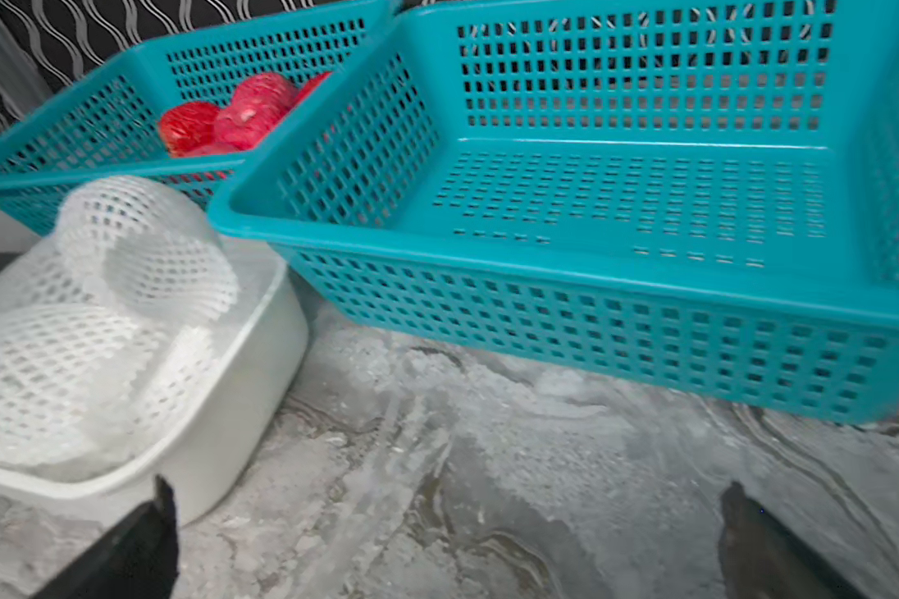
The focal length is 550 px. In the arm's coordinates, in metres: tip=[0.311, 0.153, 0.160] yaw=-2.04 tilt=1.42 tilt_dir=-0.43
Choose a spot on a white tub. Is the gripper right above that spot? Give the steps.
White tub: pixel (221, 446)
Going straight down, the gripper lands: below the image
Error right in the image ≈ -0.146 m
Error up in the image ≈ 0.112 m
Image right, in the arm's axes = (cos(yaw), sin(yaw)) = (cos(-2.04), sin(-2.04)) = (-0.452, -0.892)
Image up, in the arm's axes = (-sin(yaw), cos(yaw)) = (0.892, -0.452)
Move = error right × image right + error up × image up = -0.146 × (-0.452, -0.892) + 0.112 × (0.892, -0.452) = (0.166, 0.080) m
Goal = tip + move = (0.311, 0.153) + (0.166, 0.080) = (0.477, 0.233) m
Length of the move = √(0.166² + 0.080²) = 0.184 m
Lined up (within 0.02 m)? 0.184 ≥ 0.02, so no
